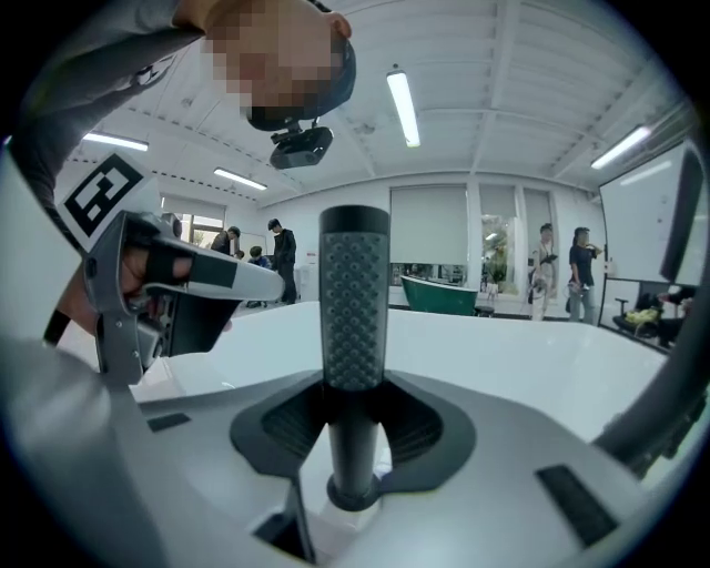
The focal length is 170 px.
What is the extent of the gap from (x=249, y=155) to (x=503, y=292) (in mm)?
5267

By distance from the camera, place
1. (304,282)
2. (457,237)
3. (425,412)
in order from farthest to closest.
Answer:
(304,282)
(457,237)
(425,412)

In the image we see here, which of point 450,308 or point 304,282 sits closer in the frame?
point 450,308

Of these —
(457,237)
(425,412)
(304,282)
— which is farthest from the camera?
(304,282)

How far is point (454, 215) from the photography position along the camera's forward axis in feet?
9.06

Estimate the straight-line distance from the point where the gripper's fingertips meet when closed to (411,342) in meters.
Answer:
0.38

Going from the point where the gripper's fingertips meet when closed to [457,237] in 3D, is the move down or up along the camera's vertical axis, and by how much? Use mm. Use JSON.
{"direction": "up", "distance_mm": 969}

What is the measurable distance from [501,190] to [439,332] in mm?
3625

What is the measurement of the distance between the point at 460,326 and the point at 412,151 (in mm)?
3083

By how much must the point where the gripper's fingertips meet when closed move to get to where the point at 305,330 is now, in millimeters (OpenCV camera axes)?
(-151, 81, 387)

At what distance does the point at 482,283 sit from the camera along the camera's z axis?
266.5 cm

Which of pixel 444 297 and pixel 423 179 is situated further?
pixel 423 179

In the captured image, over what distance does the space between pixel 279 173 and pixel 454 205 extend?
11.807ft

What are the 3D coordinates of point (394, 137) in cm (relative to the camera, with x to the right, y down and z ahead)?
(57.2, -229.5, 202.0)

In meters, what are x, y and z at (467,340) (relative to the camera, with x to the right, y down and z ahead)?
(0.335, 0.162, 0.441)

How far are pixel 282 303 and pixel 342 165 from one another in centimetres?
297.9

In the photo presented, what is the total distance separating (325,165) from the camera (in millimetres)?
2860

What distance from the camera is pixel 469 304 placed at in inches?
85.88

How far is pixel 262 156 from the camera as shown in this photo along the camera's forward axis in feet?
7.68

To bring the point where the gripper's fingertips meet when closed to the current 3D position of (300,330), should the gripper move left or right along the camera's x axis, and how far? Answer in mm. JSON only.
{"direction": "left", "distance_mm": 168}

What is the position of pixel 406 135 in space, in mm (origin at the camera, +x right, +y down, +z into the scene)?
(628, -1912, 1643)

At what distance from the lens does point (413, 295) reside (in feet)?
8.22

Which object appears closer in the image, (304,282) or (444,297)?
(444,297)

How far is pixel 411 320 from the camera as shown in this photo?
59.6 centimetres

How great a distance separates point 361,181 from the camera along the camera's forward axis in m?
3.12

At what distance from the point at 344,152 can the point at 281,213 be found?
2573 millimetres

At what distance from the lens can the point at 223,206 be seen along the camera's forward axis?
3544 millimetres
